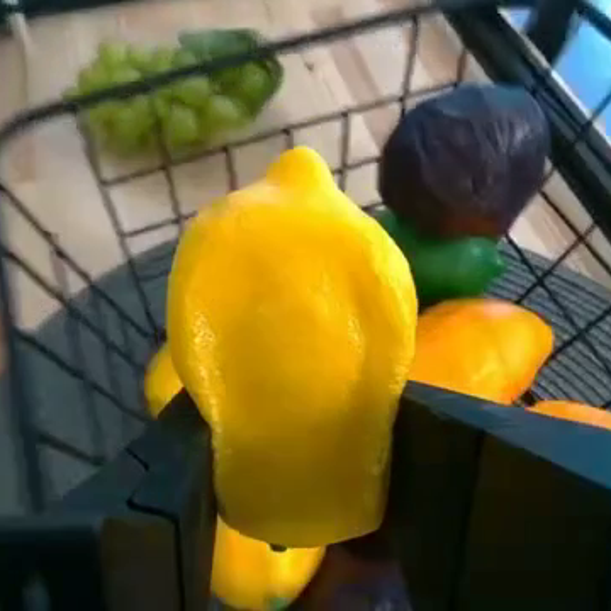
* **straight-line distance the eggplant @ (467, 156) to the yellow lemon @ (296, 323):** 14cm
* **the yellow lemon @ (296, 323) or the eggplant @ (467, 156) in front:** the yellow lemon
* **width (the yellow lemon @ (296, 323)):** 4cm
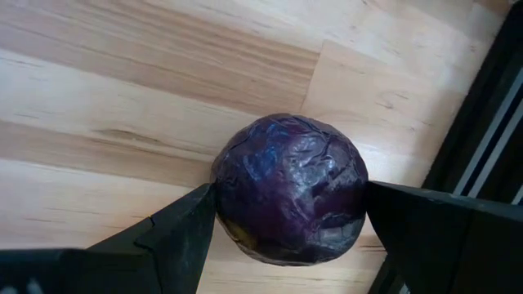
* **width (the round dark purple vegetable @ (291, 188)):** 6cm
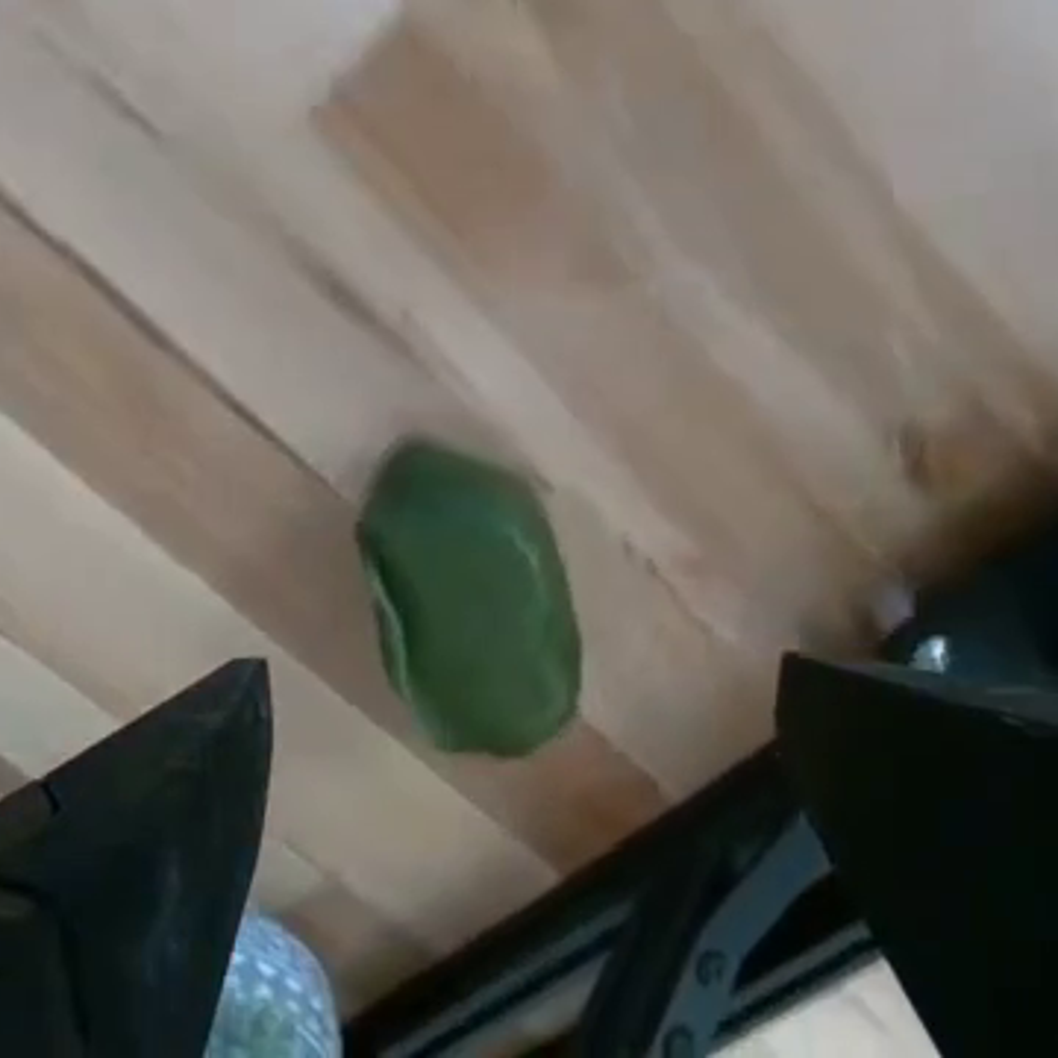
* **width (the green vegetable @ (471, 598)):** 4cm
